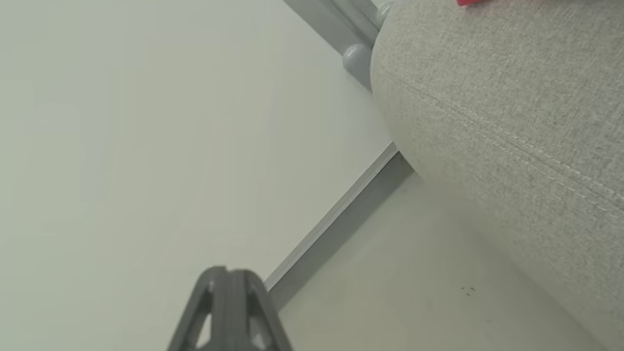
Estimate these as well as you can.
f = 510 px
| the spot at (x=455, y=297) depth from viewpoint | 26 inches |
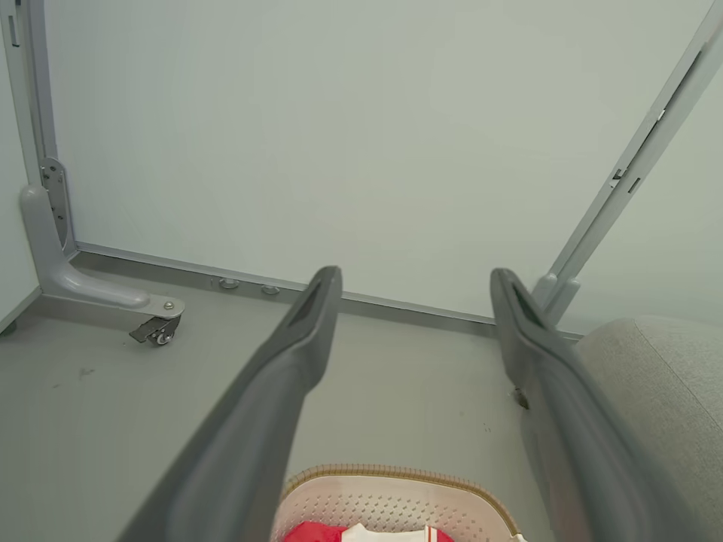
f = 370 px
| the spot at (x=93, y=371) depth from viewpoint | 24 inches |
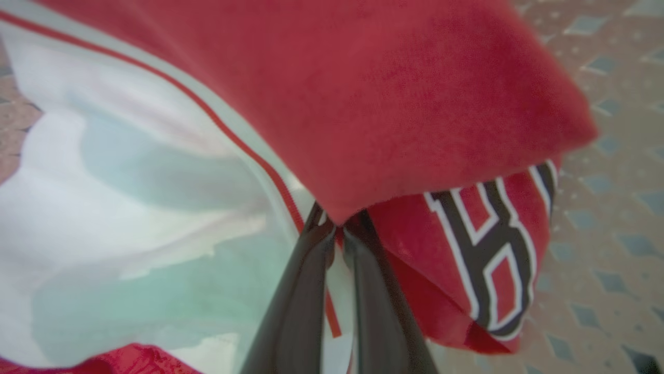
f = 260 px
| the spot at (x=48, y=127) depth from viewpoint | 4 inches |
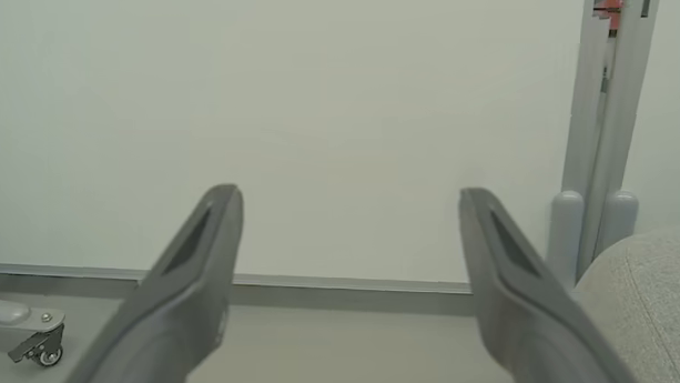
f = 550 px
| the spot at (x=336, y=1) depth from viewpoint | 26 inches |
